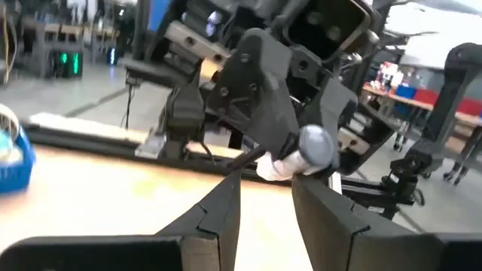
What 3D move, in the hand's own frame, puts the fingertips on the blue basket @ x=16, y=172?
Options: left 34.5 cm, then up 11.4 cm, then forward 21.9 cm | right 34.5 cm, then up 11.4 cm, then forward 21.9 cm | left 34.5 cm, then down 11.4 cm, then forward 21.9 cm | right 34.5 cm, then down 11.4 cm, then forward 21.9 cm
left 34.5 cm, then down 11.4 cm, then forward 21.9 cm
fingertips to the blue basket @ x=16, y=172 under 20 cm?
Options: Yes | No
No
